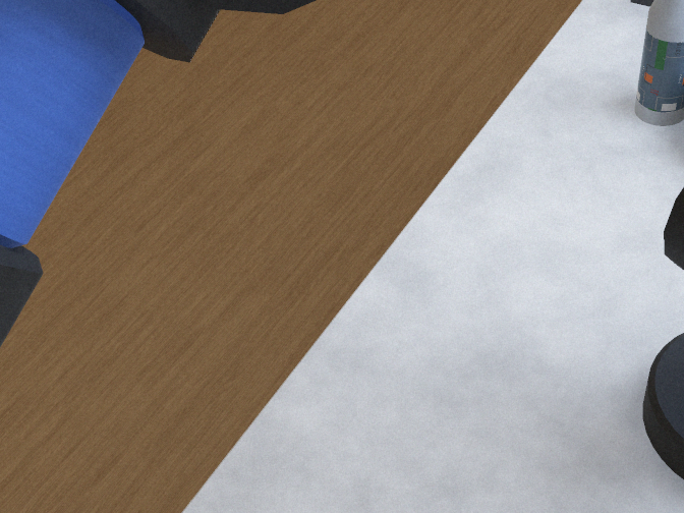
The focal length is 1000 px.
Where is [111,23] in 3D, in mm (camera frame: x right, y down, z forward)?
(-62, -63, 266)

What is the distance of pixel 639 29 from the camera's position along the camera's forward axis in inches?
39.68

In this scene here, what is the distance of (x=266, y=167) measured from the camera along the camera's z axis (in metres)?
2.344

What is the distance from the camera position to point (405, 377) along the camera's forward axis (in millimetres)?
719

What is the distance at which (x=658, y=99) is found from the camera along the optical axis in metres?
0.878

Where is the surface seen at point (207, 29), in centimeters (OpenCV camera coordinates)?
(-3.9, -6.6, 28.6)

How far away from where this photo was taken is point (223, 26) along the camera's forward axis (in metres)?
2.810

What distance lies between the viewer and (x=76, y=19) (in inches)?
10.26

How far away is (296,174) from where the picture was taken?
2.315 m

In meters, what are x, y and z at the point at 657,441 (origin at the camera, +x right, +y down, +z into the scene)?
(0.202, 0.119, 0.648)

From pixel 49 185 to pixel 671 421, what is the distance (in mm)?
476

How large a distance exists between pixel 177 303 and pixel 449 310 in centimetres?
135.8

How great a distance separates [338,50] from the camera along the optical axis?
2.671 m

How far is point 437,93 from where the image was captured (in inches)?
98.17

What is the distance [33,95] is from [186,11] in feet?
0.152
